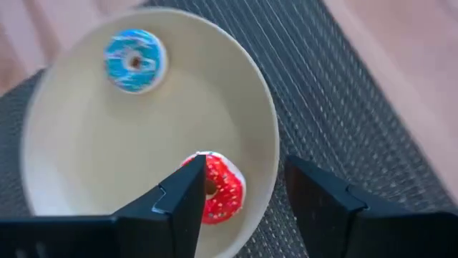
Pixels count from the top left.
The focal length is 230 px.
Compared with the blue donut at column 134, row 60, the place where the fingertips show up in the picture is lower.
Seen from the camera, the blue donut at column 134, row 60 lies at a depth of 17.6 cm.
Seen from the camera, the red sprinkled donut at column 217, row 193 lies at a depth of 14.9 cm.
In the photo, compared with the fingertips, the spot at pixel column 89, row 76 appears higher.
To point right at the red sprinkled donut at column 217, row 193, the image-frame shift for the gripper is down.
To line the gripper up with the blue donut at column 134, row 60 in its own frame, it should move 8.1 cm to the left and 4.3 cm up.
